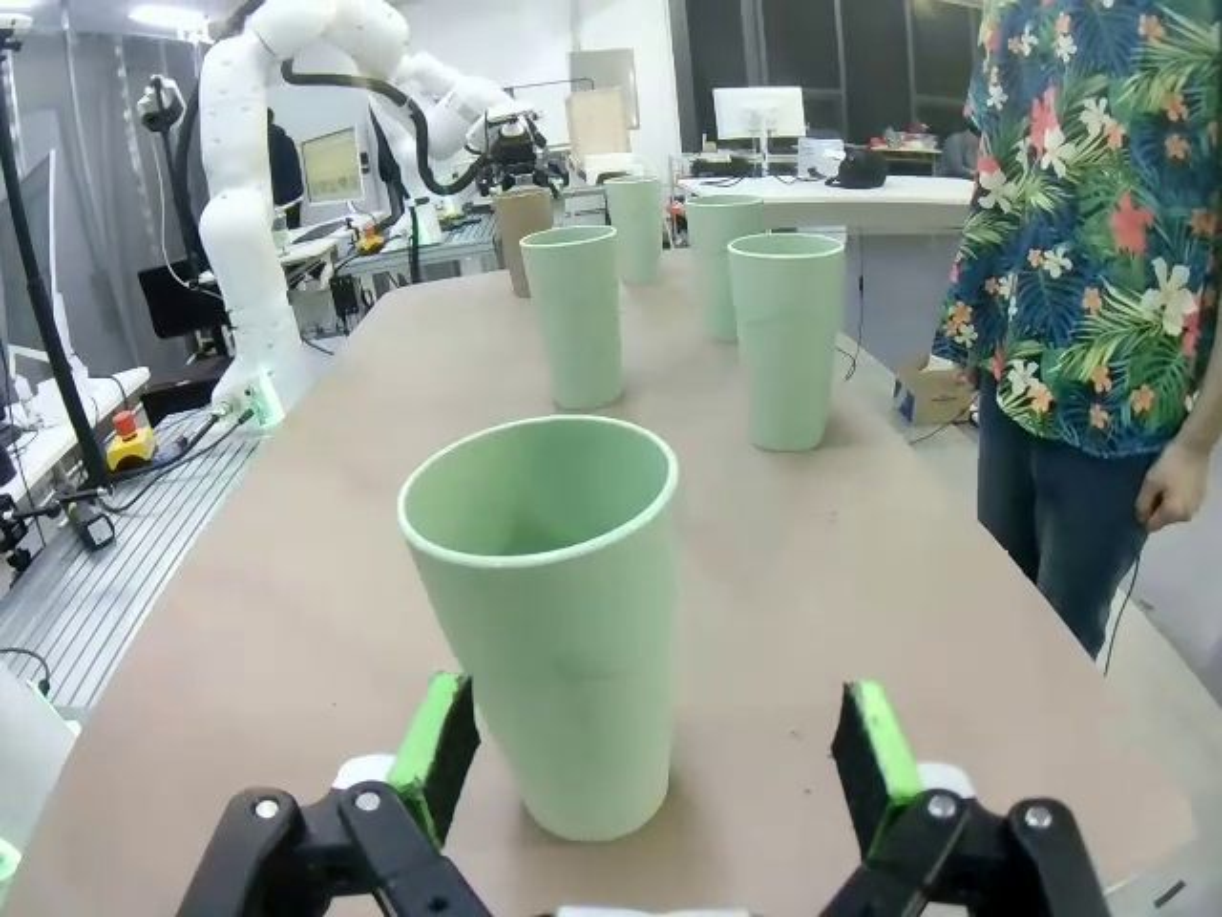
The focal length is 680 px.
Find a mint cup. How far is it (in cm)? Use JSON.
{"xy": [537, 524], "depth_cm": 26.4}
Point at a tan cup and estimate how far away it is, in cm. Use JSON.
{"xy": [524, 211], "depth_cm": 96.0}
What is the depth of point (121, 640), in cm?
61.5
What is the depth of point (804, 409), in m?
0.514
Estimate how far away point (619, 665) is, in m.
0.208
